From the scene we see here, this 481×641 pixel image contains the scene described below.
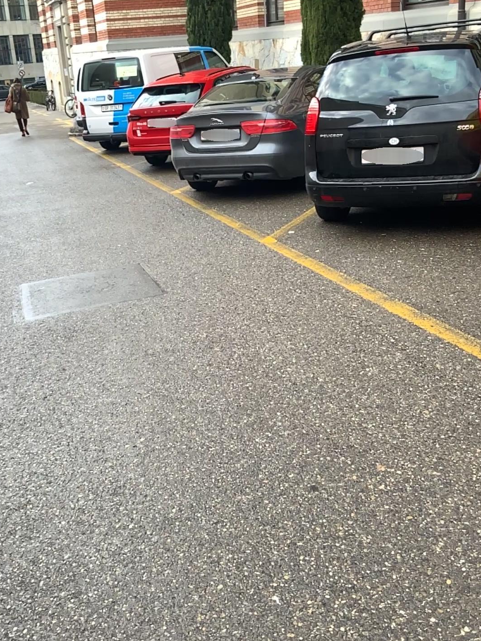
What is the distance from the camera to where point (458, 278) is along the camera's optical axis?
15.9ft

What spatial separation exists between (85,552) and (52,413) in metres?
1.16

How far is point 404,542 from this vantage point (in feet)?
7.90

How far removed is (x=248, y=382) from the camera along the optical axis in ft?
12.0

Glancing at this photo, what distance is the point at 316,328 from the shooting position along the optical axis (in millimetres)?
4246

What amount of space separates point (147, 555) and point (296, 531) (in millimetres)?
514

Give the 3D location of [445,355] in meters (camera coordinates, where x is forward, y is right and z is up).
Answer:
(3.75, 1.05, -0.18)

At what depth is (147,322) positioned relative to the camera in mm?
4642

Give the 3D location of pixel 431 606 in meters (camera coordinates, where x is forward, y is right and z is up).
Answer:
(2.13, 0.55, -0.83)

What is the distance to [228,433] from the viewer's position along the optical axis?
3.20 metres

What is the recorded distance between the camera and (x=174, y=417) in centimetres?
339

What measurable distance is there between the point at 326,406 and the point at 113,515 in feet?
3.73

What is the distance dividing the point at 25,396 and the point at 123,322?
1072 millimetres

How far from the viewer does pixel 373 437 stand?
10.0 ft

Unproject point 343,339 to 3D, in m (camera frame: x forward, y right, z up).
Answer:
(4.07, 0.58, -0.11)

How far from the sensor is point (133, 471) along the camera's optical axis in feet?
9.73
